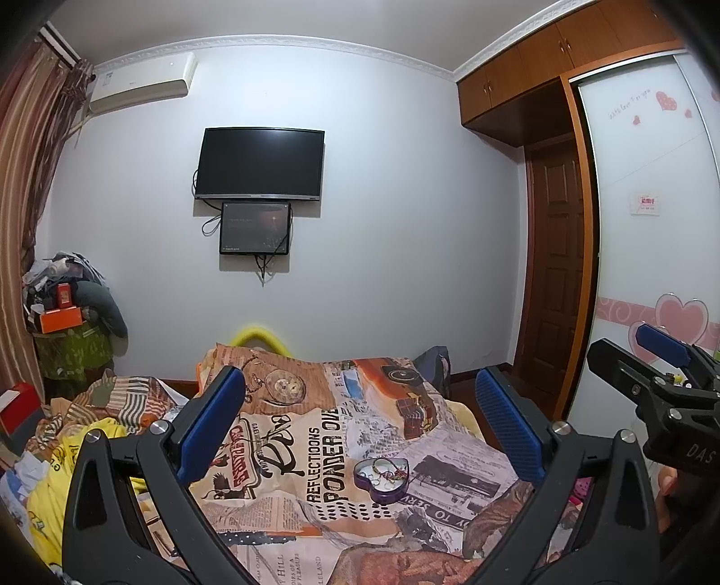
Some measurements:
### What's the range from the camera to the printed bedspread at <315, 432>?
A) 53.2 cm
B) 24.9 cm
A

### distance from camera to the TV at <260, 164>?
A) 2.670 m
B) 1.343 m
B

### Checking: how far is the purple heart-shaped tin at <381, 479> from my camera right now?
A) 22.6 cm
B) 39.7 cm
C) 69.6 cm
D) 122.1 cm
B

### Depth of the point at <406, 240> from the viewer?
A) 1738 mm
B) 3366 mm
A

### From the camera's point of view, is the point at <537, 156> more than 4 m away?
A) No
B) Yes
A

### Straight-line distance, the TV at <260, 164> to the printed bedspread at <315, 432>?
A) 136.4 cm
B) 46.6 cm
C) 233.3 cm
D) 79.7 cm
A

